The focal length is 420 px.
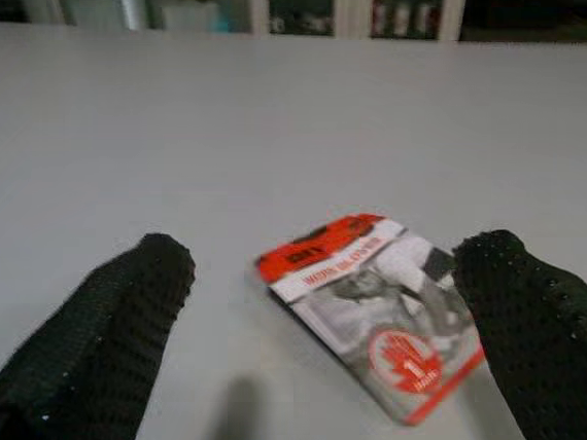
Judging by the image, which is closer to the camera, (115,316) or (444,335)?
(115,316)

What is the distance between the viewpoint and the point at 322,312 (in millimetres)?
156

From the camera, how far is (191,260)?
108 millimetres

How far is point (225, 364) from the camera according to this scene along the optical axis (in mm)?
147

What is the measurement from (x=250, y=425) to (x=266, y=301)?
0.052 m

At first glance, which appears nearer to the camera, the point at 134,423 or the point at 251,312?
the point at 134,423

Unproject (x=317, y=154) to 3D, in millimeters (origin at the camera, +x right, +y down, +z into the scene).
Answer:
(16, -45, 289)

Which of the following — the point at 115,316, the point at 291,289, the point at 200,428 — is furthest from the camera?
the point at 291,289

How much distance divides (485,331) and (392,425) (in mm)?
53

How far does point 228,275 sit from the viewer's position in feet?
0.608

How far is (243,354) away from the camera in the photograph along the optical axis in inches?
5.94

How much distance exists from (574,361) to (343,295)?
10.1 cm

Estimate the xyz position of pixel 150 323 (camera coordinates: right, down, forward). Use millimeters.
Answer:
(-28, 20, 81)

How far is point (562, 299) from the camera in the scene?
0.071 metres

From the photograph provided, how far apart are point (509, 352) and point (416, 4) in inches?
53.39

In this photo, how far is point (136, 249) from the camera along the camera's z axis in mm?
89

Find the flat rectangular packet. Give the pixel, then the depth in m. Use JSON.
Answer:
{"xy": [376, 324], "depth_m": 0.153}

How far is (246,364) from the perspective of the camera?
14.7cm
